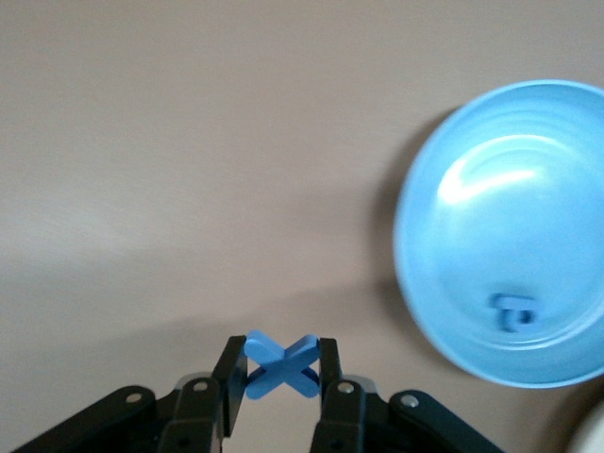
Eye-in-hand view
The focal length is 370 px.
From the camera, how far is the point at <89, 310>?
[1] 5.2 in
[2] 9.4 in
2
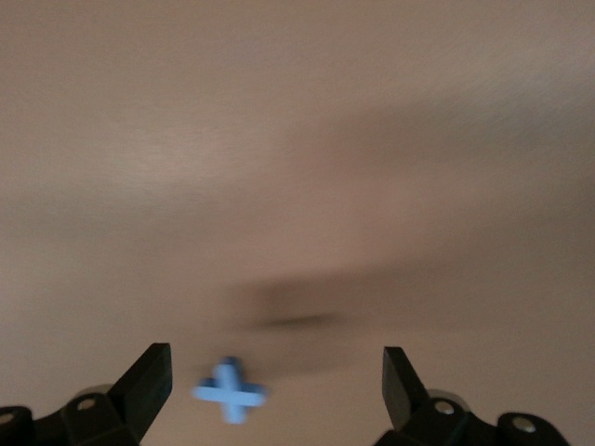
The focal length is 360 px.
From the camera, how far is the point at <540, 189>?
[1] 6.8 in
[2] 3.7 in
1
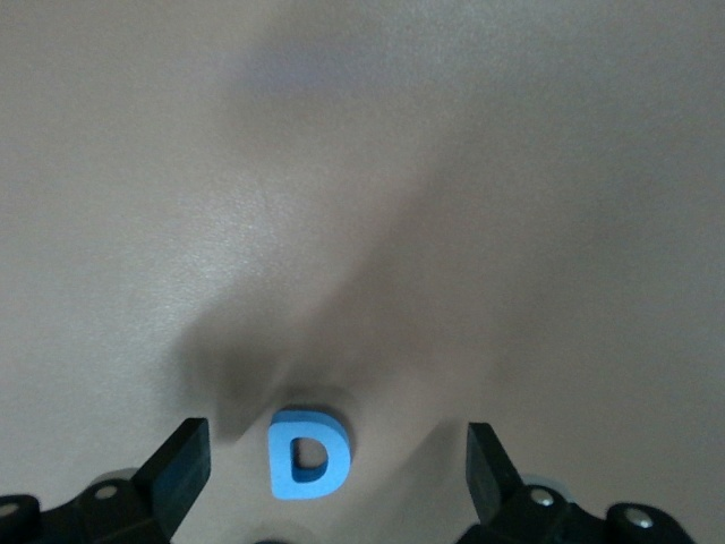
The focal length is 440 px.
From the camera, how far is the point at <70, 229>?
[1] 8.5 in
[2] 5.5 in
2
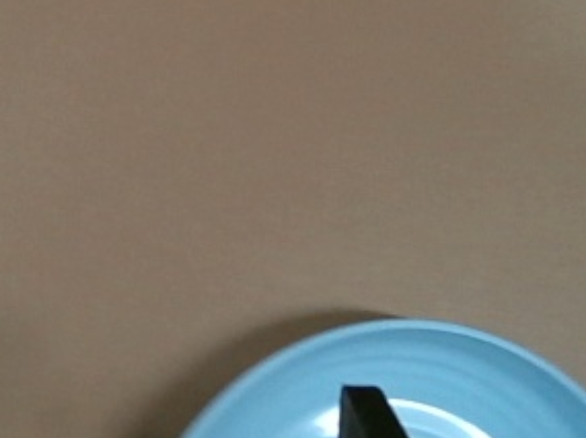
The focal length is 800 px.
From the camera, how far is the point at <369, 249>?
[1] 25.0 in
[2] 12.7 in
2
